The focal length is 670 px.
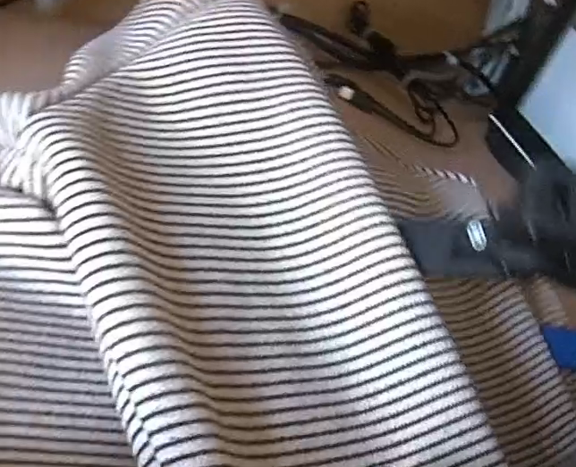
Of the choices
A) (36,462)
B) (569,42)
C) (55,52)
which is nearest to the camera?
(36,462)

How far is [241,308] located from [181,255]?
0.022 m

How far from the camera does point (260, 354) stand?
174 mm

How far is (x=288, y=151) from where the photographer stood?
8.30 inches

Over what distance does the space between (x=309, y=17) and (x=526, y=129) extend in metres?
0.187

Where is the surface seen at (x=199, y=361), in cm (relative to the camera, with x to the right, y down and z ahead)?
(-2.2, 3.2, 16.2)

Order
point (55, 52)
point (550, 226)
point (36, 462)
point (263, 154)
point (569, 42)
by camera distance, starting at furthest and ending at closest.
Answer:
point (569, 42)
point (55, 52)
point (263, 154)
point (550, 226)
point (36, 462)

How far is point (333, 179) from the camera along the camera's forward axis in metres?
0.206

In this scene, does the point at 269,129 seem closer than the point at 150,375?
No

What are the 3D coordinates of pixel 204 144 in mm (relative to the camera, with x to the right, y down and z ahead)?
(-26, -29, 212)

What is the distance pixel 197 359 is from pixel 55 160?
7.1 cm

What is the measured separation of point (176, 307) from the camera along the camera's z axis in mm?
170

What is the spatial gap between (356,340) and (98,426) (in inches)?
2.92

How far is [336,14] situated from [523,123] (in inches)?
6.57

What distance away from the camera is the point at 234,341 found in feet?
0.567

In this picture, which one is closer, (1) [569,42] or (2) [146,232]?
(2) [146,232]

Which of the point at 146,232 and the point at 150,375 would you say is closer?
the point at 150,375

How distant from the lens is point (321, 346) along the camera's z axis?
0.183 metres

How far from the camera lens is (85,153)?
0.185m

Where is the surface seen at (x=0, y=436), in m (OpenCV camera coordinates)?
(-0.069, 0.049, 0.146)

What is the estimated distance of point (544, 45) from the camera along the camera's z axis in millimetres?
488

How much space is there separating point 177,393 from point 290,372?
0.035m

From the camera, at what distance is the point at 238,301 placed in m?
0.181
